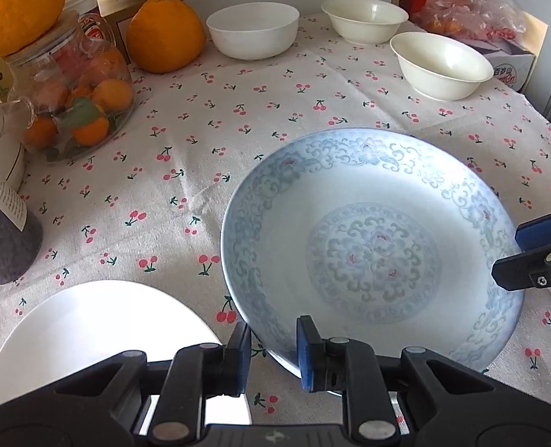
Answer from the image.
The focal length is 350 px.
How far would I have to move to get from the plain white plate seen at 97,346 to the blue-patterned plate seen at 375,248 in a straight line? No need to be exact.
About 0.18 m.
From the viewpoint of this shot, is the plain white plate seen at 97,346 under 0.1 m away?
No
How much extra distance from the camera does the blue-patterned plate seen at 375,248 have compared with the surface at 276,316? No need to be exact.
Close to 0.03 m.
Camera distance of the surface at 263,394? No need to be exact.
I'd say 0.17 m.
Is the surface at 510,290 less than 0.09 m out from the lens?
No
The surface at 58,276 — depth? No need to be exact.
I'd say 0.23 m.
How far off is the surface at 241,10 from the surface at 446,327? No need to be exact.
Just about 0.43 m.
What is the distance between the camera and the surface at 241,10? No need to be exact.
It's about 0.40 m away.
